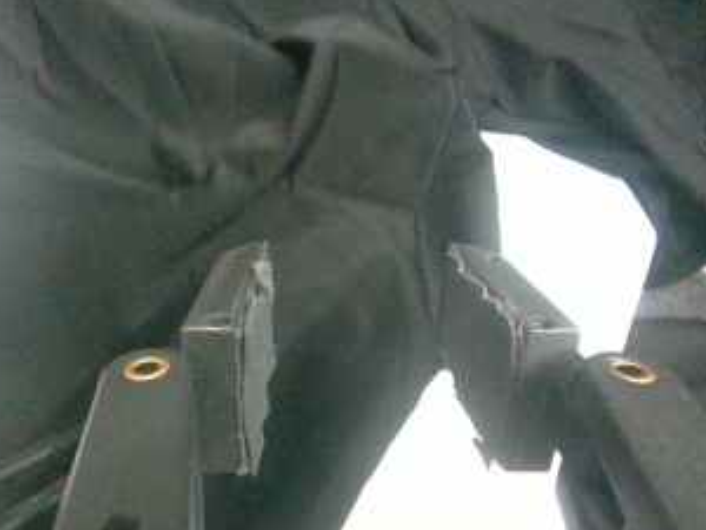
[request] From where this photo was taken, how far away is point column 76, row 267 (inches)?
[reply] 4.9 in
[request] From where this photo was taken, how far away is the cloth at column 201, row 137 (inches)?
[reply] 6.2 in
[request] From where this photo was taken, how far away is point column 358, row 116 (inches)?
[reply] 7.1 in
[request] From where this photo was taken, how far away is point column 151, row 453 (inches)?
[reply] 2.2 in
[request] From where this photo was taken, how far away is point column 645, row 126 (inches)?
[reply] 8.6 in
